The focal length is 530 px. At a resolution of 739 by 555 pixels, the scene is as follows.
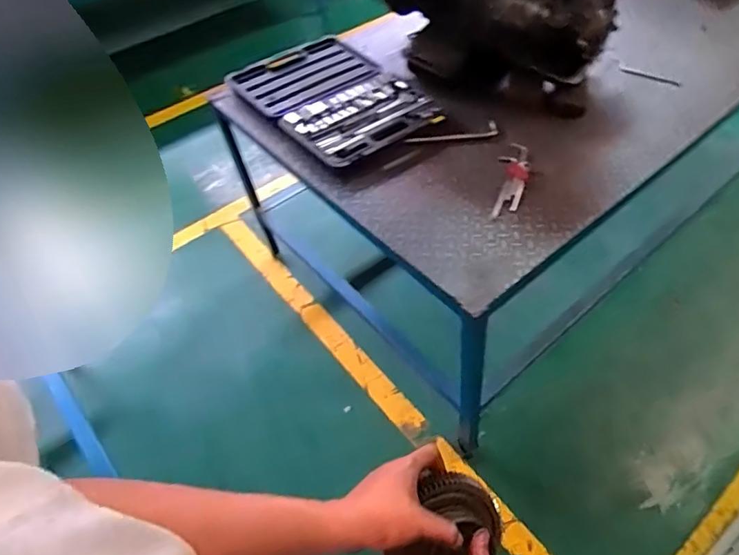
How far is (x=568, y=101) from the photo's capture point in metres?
1.333

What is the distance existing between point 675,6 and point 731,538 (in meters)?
1.599

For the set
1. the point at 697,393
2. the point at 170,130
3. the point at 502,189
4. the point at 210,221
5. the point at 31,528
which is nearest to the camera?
the point at 31,528

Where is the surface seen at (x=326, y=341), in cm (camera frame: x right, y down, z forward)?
(-13.5, 21.0, 176.8)

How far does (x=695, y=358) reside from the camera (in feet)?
4.907

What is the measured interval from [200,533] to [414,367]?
3.925 feet

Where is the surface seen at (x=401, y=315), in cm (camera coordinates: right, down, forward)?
(10.8, 11.9, 164.1)

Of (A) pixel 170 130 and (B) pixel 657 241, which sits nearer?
(B) pixel 657 241

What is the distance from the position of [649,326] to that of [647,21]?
98.3cm

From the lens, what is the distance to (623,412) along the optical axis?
55.52 inches

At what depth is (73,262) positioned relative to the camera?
189.8 centimetres

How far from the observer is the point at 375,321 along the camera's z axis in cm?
164.8

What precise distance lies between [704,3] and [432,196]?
131.2 cm

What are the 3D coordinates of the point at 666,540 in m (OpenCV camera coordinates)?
(0.737, 0.651, 1.229)

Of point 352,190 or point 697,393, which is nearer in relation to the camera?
point 352,190

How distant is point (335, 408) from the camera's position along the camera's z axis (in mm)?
1713

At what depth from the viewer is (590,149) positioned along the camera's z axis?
4.052 feet

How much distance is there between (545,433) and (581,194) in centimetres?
70.1

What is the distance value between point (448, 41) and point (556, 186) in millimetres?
553

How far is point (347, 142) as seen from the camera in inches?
50.02

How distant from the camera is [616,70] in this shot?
1.447 m

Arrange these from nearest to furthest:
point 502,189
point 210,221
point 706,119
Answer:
point 502,189
point 706,119
point 210,221

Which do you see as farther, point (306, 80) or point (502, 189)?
point (306, 80)
